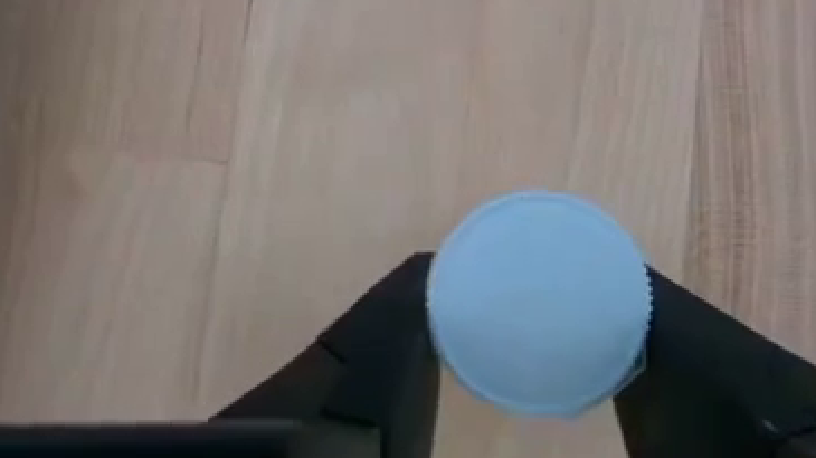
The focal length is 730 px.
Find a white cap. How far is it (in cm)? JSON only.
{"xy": [537, 304], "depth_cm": 8.7}
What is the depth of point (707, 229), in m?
0.149
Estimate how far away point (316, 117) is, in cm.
15.0
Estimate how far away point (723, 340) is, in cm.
7.5
